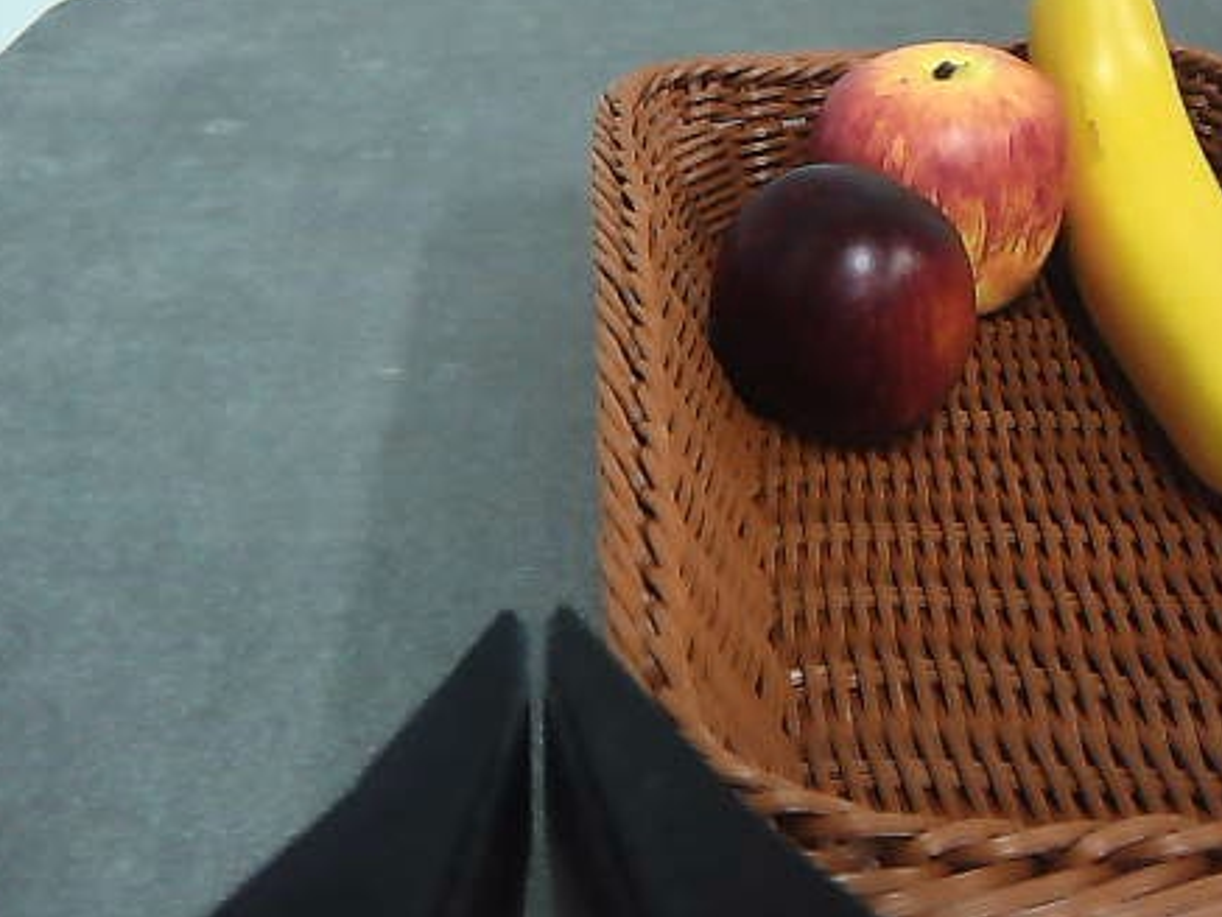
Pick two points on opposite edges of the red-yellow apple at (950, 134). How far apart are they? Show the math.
Physical size ≈ 7.0 cm
Edges: (869, 56), (1056, 237)
Size in the image = √((1056 - 869)² + (237 - 56)²) = 260 px
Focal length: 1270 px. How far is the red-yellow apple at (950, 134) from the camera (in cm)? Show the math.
Depth = focal length · physical size / size in the image = 1270 · 7.0 / 260 = 34.2 cm
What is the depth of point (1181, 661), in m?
0.257
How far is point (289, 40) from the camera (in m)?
0.627
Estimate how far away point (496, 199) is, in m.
0.463
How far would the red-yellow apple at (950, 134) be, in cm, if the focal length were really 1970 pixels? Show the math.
Depth = focal length · physical size / size in the image = 1970 · 7.0 / 260 = 53.0 cm
